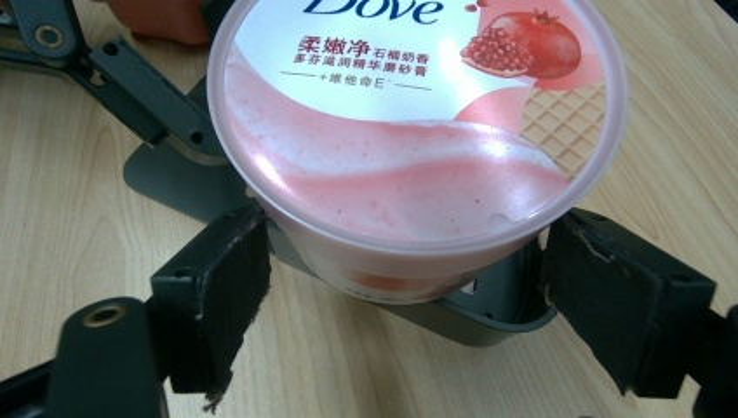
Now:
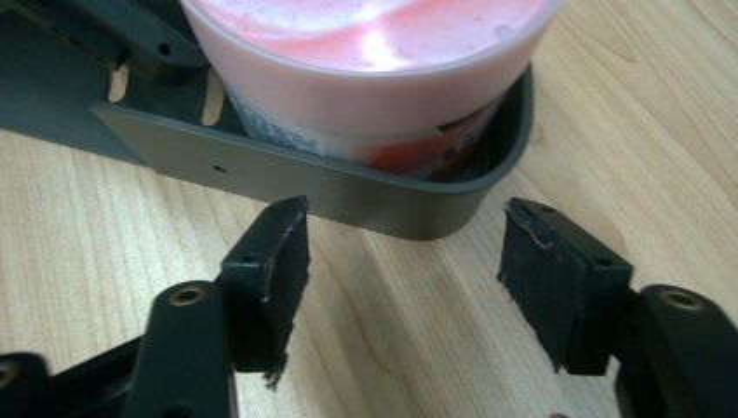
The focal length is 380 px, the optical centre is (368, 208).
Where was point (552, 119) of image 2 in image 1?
hidden
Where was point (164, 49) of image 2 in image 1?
moved
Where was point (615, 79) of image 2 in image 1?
hidden
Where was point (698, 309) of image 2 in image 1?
on the gripper
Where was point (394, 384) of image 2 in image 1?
out of view
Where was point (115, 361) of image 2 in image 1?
on the gripper
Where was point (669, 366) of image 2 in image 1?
on the gripper
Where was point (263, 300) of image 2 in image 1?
on the gripper
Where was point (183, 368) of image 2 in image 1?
on the gripper
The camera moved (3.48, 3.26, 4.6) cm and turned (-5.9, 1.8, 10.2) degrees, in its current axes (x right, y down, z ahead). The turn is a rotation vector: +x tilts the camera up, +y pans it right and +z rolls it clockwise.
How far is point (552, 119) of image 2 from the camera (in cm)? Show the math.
Match in image 1: hidden, so can't triangulate
Depth by eye ≈ 15.4 cm
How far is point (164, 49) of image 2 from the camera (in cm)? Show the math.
Match in image 1: it moved, so can't triangulate
Depth by eye ≈ 9.8 cm
